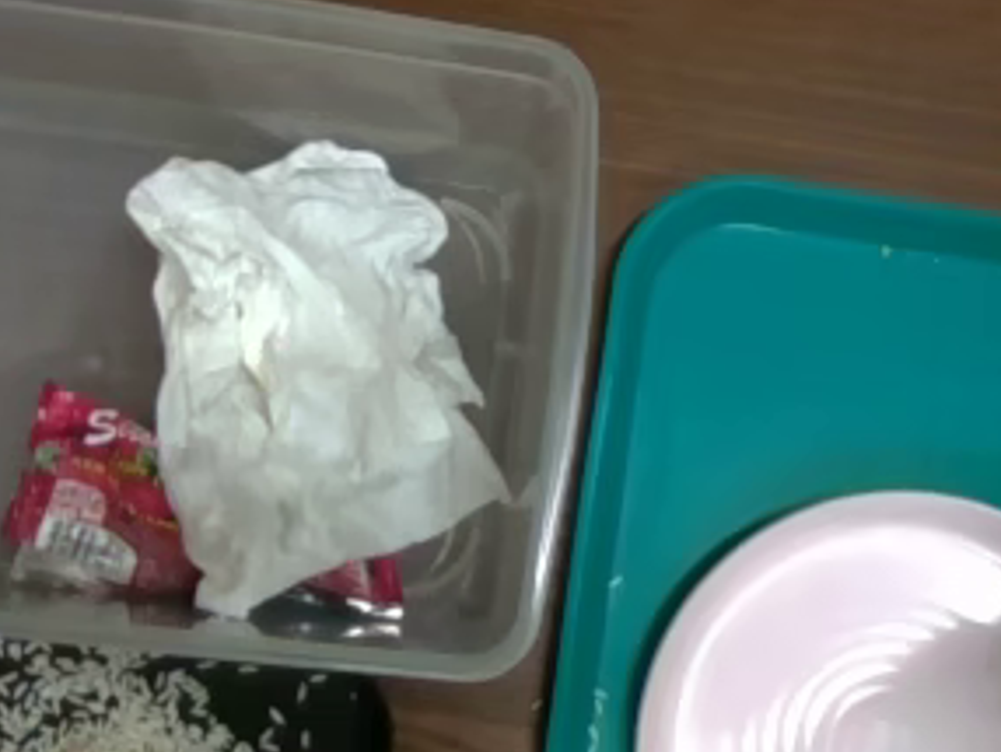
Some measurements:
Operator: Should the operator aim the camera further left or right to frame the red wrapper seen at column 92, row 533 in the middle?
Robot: left
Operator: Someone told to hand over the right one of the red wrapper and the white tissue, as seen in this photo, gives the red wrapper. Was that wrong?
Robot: yes
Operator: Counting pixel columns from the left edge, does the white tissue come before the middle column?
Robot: yes
